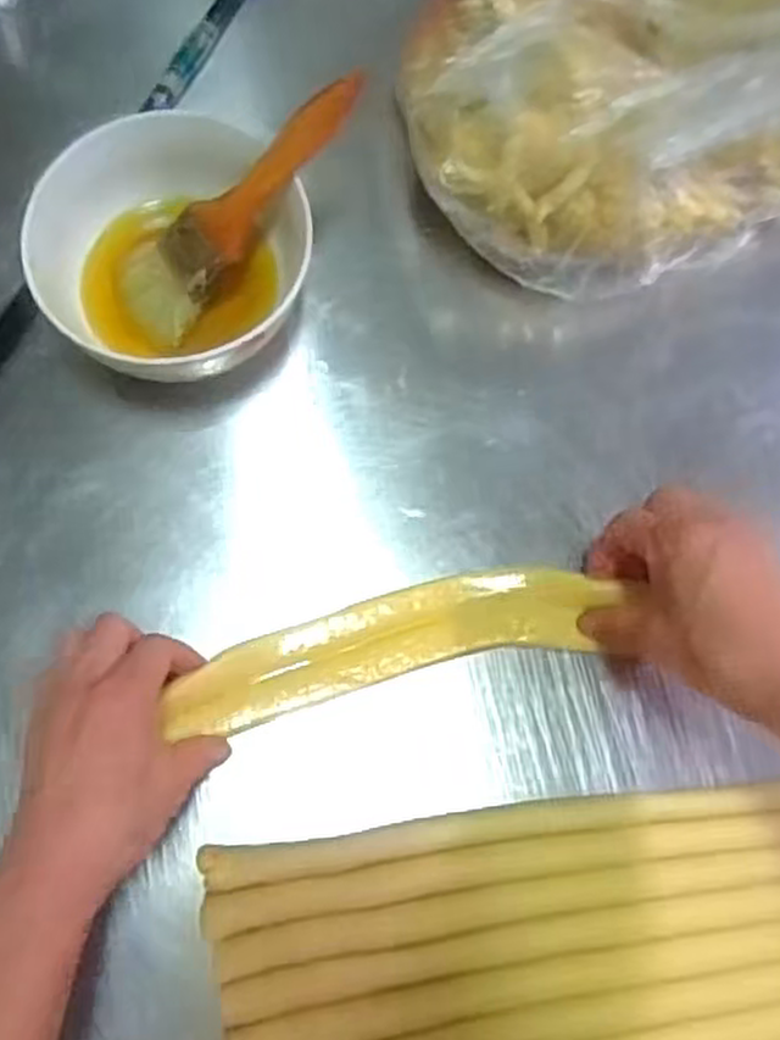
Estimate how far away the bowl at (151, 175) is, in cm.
51.7
